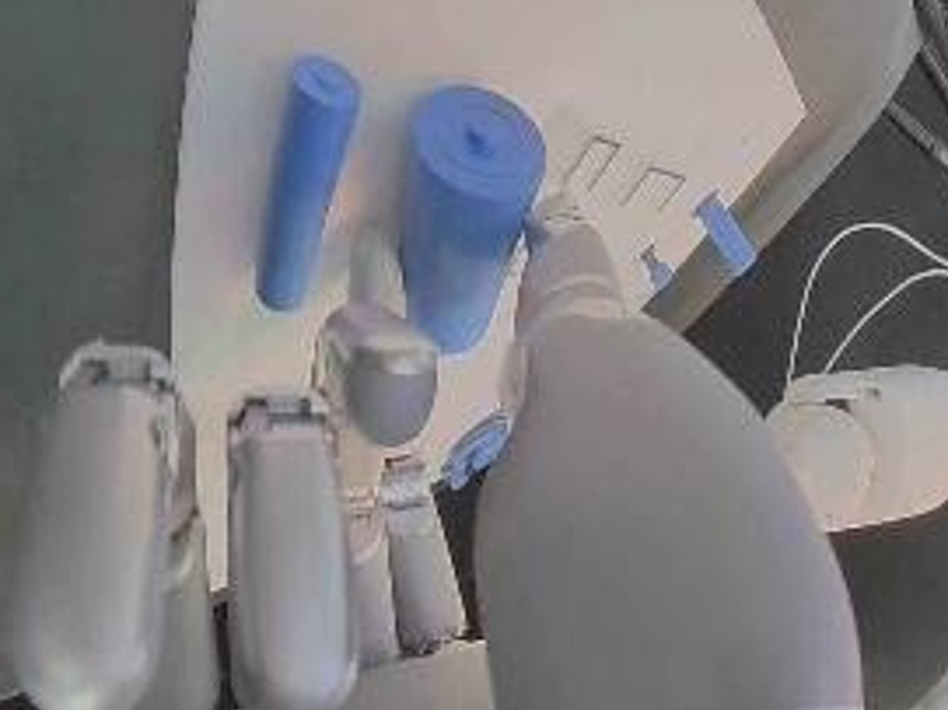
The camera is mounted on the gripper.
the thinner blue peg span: 0.050 meters
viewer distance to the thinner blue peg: 0.086 meters
